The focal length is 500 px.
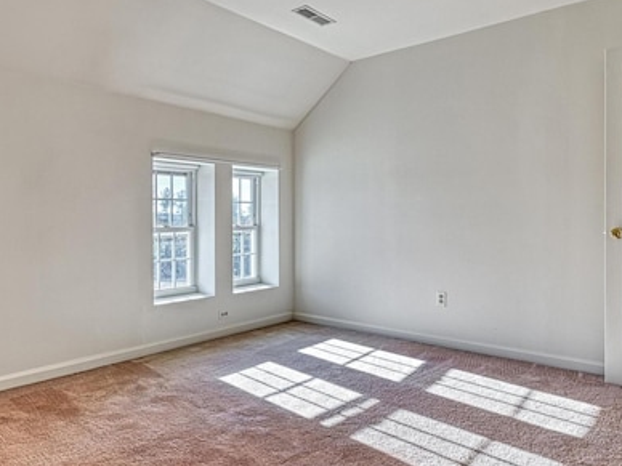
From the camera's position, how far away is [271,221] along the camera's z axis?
5.17 m

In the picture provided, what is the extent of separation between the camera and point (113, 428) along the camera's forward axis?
2669 mm

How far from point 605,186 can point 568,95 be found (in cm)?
72

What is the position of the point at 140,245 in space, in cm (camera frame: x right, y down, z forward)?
(-138, 10, 400)

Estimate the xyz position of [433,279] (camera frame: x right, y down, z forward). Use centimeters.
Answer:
(105, 40, 430)

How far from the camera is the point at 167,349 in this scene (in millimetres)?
4152

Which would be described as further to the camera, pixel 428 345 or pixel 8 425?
pixel 428 345

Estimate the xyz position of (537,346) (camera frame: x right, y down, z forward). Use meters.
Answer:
(1.69, 0.85, 3.77)

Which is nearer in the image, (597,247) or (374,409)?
(374,409)

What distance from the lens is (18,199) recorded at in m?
3.28

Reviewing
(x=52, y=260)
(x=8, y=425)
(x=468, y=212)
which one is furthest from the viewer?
(x=468, y=212)

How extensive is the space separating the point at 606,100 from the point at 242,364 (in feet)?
10.3

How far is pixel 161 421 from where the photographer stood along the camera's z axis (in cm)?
275

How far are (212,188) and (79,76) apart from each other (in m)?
1.45

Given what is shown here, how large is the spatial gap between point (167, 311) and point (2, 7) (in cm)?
246

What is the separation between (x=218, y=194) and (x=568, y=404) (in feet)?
10.3

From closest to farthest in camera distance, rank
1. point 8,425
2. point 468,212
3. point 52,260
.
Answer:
point 8,425
point 52,260
point 468,212

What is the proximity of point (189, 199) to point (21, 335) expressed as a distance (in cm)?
181

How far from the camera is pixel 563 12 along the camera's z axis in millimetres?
3566

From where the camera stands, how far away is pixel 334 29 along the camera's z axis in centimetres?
396

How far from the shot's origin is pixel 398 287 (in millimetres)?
4532

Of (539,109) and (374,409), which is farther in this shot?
(539,109)

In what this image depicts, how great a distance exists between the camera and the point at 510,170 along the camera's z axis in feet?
12.7
